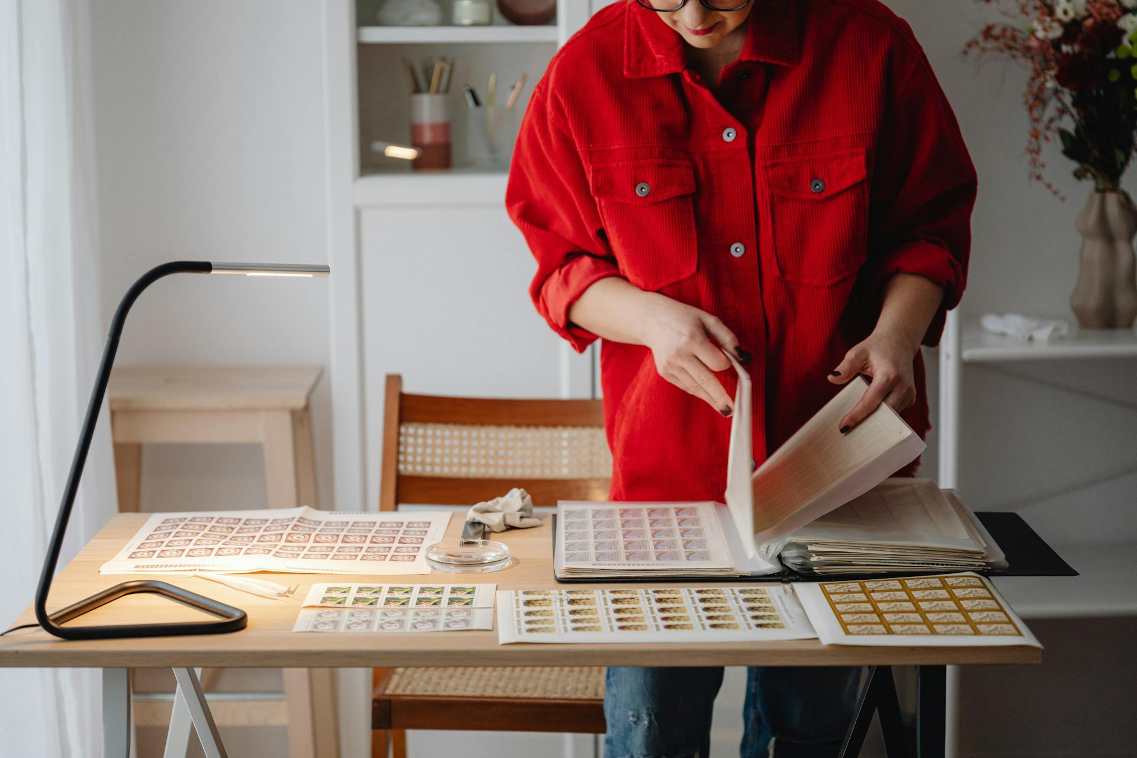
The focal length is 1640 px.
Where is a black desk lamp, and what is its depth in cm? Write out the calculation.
Position in the image: (76, 472)
Edges: (103, 639), (192, 260)
Apparent span = √((192 - 103)² + (639 - 260)²) = 389 px
Physical span ≈ 40.0 cm
Depth = focal length × physical span / apparent span = 1640 × 40.0 / 389 = 168.6 cm
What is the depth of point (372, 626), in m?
1.68
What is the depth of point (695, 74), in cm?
194.3
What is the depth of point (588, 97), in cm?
197.9
